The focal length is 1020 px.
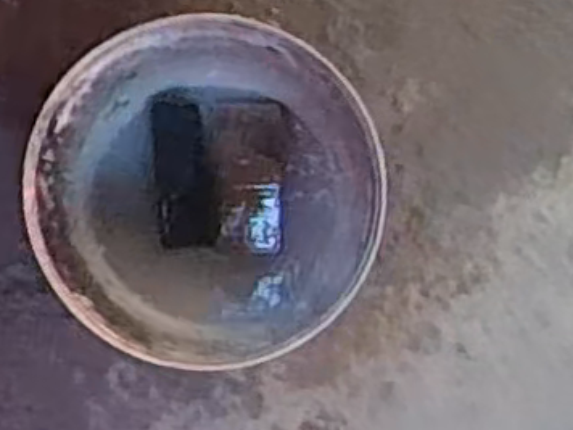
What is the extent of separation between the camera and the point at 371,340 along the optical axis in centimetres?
115.5

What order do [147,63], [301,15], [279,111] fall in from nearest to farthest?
[147,63] < [279,111] < [301,15]

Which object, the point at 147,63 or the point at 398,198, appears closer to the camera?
the point at 147,63

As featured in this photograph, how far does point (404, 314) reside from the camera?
3.795 feet

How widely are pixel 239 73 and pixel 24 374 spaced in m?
0.40

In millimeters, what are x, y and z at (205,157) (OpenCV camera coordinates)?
(-85, -61, 1081)

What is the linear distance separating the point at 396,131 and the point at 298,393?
0.33 m

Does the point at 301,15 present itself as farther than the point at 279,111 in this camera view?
Yes

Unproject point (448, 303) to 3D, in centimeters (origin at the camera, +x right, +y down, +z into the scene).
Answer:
(18.4, 10.1, 115.4)

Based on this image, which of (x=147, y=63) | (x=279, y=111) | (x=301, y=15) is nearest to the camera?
(x=147, y=63)

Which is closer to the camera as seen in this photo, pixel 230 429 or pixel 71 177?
pixel 71 177

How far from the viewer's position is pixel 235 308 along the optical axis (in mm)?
1064

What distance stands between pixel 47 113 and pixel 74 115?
0.05 metres

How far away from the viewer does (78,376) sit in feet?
3.71

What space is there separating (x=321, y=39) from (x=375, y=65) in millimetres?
72

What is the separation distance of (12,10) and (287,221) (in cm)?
38.2

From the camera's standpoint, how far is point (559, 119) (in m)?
1.21

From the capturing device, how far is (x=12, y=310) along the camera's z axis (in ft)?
3.73

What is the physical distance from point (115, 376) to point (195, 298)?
0.444ft

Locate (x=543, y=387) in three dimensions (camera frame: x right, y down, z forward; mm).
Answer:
(293, 197, 1148)

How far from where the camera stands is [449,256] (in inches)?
45.92

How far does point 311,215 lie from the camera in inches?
41.31
